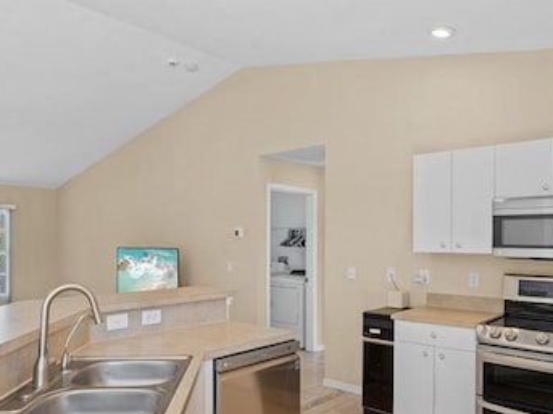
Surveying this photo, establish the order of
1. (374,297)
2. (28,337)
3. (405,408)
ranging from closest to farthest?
(28,337) → (405,408) → (374,297)

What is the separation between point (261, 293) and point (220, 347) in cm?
314

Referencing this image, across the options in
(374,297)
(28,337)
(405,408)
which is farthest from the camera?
(374,297)

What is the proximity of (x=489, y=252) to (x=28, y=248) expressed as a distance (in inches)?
291

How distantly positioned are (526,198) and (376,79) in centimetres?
178

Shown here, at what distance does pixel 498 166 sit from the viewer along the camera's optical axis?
3459mm

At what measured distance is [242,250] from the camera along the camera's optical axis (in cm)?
560

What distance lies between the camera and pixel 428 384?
3420 millimetres

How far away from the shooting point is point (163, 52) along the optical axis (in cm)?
520

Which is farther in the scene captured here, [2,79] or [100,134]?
[100,134]

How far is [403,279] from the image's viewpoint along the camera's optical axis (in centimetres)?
423

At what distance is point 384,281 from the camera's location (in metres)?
4.36

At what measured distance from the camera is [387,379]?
12.2 feet

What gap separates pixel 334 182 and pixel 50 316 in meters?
3.03

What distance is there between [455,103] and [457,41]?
0.62 metres

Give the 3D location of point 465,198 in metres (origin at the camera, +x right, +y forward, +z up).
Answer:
(1.34, 3.62, 0.05)

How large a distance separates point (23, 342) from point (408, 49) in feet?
10.9

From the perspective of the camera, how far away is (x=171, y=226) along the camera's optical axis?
21.1 ft

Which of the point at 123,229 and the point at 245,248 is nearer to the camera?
the point at 245,248

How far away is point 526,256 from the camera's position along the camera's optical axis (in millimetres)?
3280

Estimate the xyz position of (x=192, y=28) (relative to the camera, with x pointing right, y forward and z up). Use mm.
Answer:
(-606, 3780, 1280)

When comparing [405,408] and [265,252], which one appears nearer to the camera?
[405,408]

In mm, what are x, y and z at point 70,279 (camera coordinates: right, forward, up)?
(-3432, 8337, -1223)
